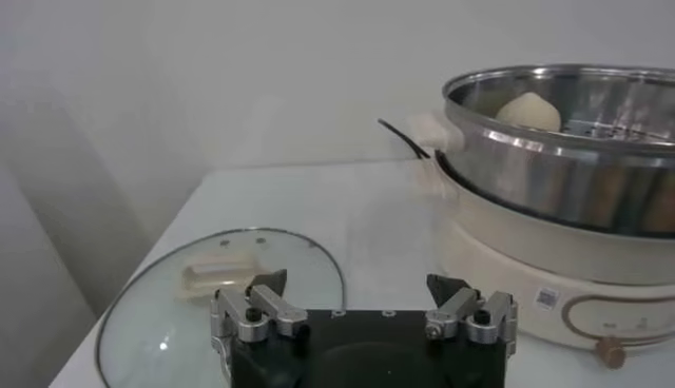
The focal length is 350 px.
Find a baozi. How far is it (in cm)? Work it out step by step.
Location: (535, 111)
Edges: (503, 105), (559, 114)
Apparent size = √((559 - 503)² + (114 - 105)²) = 57 px
Actual size ≈ 6.4 cm
Distance = focal length × actual size / apparent size = 350 × 6.4 / 57 = 39.3 cm
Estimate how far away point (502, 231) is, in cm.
30.2
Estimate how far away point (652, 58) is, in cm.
62.9
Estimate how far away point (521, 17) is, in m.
0.59
